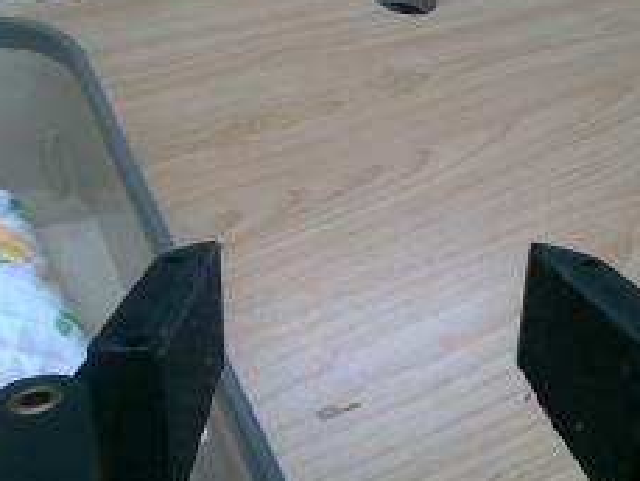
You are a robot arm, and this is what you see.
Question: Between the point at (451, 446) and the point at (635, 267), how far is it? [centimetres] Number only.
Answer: 14.8

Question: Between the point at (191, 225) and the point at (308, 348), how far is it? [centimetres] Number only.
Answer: 8.7

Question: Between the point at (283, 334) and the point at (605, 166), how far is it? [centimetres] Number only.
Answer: 22.4

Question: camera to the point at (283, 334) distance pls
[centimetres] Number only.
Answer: 26.3

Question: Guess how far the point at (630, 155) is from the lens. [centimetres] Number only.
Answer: 37.0

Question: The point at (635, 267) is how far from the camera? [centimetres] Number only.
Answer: 31.0

